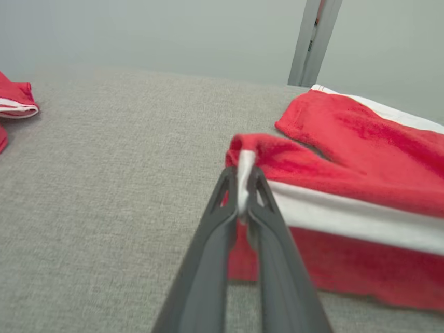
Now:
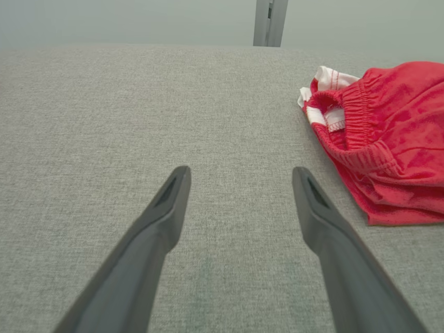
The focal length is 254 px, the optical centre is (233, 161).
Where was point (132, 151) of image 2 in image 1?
[186, 211]
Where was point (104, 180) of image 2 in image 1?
[157, 246]
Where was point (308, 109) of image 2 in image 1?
moved
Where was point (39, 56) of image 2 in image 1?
[86, 80]
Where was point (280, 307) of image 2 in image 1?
out of view
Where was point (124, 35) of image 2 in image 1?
[163, 56]
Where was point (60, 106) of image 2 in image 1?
[109, 145]
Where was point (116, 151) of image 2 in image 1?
[169, 209]
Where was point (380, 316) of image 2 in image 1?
on the gripper
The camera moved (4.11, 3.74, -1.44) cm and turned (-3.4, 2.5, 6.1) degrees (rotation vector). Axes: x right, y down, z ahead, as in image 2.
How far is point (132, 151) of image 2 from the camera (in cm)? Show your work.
Same point in image 1: (186, 211)
Lens distortion: small
With the camera's turn undone = (186, 211) rotated by (3.4, -2.5, -6.1) degrees = (180, 201)
Parallax in y = 201 - 151 = 50 px
Pixels from centre = 201 - 161 = 40 px
Depth = (focal length × move down - pixels from centre × move ahead) / parallax = (254 × 3.74 - 40 × (-1.44)) / 50 = (949.96 - (-57.6)) / 50 = 1007.56 / 50 = 20.2 cm
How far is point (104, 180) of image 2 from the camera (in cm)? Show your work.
Same point in image 1: (157, 246)
Lens distortion: small
With the camera's turn undone = (157, 246) rotated by (3.4, -2.5, -6.1) degrees = (155, 239)
Parallax in y = 239 - 180 = 59 px
Pixels from centre = 239 - 161 = 78 px
Depth = (focal length × move down - pixels from centre × move ahead) / parallax = (254 × 3.74 - 78 × (-1.44)) / 59 = (949.96 - (-112.32)) / 59 = 1062.28 / 59 = 18.0 cm
